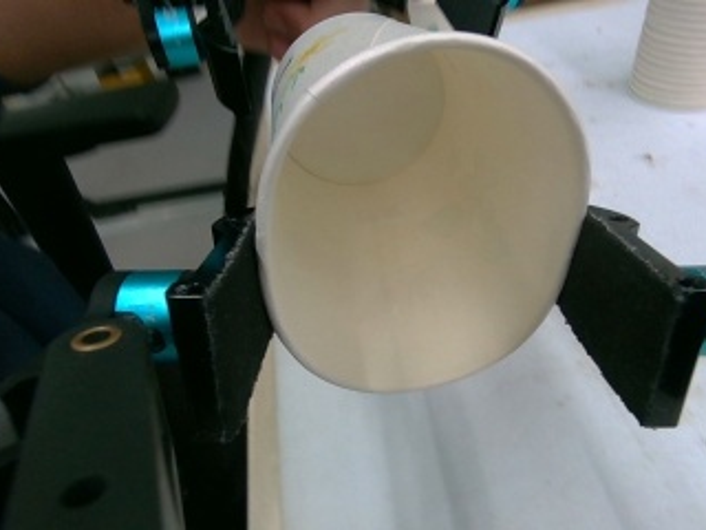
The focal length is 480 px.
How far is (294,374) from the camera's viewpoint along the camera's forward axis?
23.3cm

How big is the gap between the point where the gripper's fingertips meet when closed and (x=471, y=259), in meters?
0.02

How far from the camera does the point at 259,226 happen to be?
8.6cm

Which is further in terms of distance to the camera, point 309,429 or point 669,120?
point 669,120

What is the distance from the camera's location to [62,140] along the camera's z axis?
41.4 cm

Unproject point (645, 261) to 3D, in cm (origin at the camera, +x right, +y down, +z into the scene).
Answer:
(4.9, -0.1, 7.7)

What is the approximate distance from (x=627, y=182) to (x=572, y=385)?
162 millimetres

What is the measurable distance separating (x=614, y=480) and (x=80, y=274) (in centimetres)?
50.8

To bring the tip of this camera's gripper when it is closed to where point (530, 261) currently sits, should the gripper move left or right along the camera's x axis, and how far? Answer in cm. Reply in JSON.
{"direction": "right", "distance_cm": 2.5}

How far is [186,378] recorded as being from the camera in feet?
0.25

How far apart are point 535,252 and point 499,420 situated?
115 mm

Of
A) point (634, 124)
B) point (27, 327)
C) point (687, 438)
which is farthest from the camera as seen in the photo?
point (634, 124)

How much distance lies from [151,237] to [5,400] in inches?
61.75

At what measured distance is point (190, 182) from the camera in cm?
170.2

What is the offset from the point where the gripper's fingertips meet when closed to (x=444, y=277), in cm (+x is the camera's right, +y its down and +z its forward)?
(0.9, -0.5, 1.4)

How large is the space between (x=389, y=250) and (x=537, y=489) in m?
0.11

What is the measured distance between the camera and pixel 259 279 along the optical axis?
0.09m

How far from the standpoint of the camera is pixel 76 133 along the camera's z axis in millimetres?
411

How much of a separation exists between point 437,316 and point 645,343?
0.05 metres

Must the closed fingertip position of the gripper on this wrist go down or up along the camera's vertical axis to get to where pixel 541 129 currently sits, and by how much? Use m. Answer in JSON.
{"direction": "up", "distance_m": 0.036}

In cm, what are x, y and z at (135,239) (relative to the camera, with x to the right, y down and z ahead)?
(-67.5, -7.9, 153.2)

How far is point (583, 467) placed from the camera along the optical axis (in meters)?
0.18

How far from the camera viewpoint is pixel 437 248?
0.13 meters

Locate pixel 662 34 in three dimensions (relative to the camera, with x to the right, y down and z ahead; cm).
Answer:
(22.3, -16.6, 32.9)

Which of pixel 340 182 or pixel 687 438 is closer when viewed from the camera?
pixel 340 182

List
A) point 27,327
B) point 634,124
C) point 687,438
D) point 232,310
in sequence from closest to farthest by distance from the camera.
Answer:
point 232,310 < point 687,438 < point 27,327 < point 634,124

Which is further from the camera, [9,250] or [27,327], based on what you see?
[9,250]
